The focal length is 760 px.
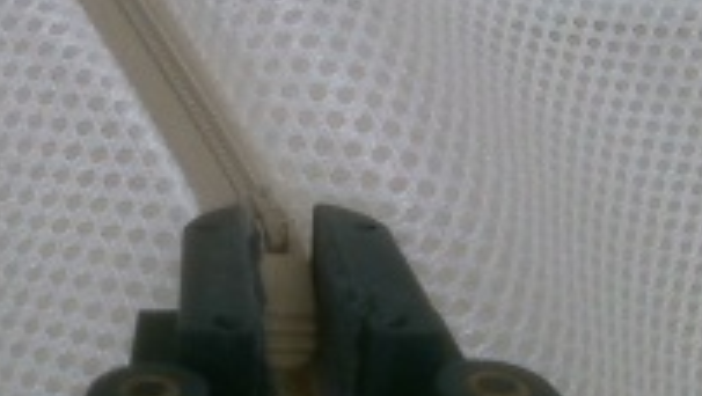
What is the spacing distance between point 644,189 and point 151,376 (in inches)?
5.32

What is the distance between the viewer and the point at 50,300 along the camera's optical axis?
9.9 centimetres

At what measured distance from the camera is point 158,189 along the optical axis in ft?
0.332

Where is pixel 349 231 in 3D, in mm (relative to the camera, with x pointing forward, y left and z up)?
(95, 1, -4)

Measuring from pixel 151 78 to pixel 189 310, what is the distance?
5.0cm

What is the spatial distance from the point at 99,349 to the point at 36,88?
0.041 m

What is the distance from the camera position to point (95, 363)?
9.3 centimetres

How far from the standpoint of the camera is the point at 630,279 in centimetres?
16.3

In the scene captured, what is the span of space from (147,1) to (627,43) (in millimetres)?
110

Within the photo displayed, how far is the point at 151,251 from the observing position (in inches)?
3.86

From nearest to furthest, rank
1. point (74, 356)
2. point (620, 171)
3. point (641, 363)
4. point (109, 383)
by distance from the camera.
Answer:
1. point (109, 383)
2. point (74, 356)
3. point (641, 363)
4. point (620, 171)

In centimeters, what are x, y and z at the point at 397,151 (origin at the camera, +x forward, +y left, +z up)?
(11.4, -0.6, 0.7)

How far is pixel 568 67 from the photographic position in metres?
0.179

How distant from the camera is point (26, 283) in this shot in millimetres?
100

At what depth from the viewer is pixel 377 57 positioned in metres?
0.120

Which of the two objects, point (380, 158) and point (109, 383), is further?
point (380, 158)

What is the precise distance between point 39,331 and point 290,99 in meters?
0.049

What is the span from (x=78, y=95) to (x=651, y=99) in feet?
0.423

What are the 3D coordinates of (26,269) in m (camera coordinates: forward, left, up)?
(0.101, 0.046, -0.010)

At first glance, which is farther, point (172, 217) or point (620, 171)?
point (620, 171)

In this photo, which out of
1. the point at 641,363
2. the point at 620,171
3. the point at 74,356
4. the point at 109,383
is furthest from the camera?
the point at 620,171

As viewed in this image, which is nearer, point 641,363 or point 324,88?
point 324,88

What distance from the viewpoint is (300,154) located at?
0.361 ft
